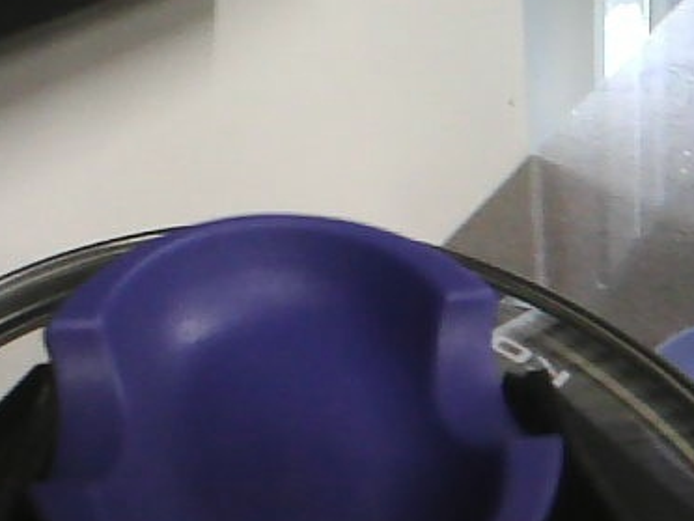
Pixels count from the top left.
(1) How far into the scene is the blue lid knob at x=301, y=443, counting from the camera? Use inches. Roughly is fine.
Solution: 4 inches
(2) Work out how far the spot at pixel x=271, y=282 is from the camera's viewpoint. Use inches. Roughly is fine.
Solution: 5 inches
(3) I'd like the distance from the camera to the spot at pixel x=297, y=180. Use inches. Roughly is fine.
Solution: 22 inches
